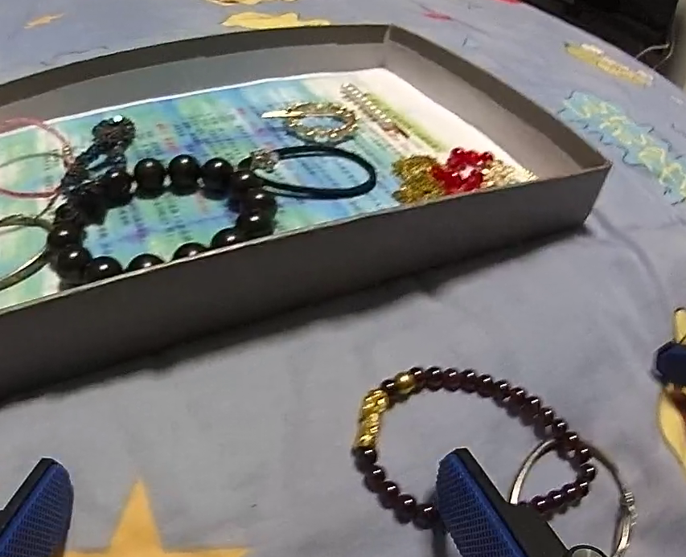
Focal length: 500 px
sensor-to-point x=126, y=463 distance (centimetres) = 11.2
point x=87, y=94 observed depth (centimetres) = 24.3
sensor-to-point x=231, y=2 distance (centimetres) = 47.8
